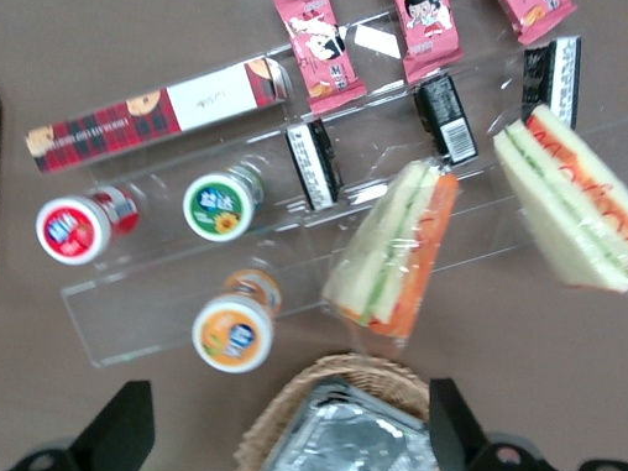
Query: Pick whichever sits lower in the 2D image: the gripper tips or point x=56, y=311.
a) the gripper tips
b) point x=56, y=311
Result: a) the gripper tips
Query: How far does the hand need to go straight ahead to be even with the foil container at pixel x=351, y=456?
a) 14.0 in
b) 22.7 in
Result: a) 14.0 in
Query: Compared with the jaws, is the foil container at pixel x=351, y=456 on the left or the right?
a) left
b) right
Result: b) right
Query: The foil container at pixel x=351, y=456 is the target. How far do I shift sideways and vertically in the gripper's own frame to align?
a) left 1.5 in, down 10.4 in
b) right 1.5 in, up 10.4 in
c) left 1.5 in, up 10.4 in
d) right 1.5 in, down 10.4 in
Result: d) right 1.5 in, down 10.4 in
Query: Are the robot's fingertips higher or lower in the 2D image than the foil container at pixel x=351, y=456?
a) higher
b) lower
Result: a) higher
